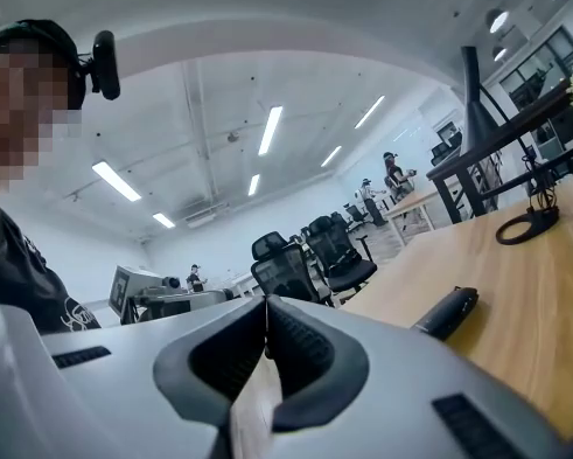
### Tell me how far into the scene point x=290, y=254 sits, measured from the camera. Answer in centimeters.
157 centimeters

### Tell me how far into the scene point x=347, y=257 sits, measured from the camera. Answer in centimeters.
200 centimeters

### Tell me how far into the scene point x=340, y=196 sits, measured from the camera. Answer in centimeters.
559 centimeters

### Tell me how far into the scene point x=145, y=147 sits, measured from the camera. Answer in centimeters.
217 centimeters

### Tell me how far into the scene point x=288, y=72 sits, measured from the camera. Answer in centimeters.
248 centimeters

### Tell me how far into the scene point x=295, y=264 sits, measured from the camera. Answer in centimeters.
154 centimeters

